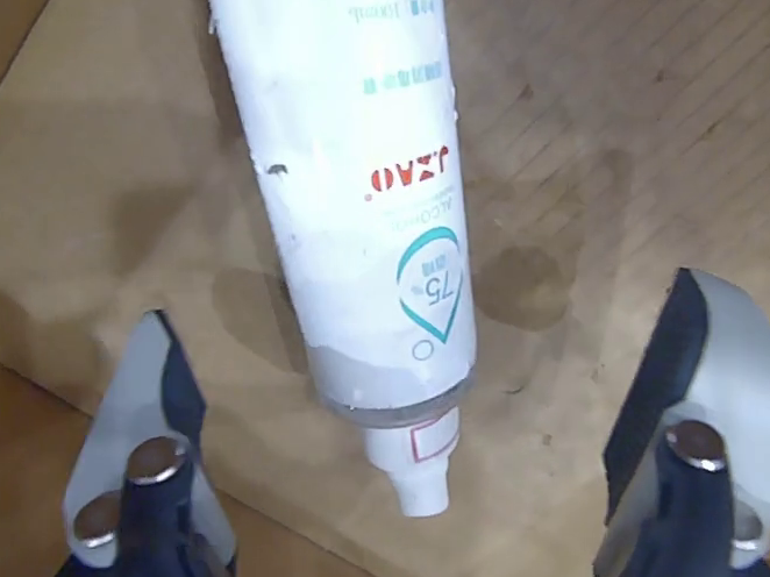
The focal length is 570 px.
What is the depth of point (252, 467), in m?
0.187
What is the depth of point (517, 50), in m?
0.135
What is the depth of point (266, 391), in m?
0.173
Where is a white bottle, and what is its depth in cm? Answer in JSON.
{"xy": [347, 165], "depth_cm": 10.5}
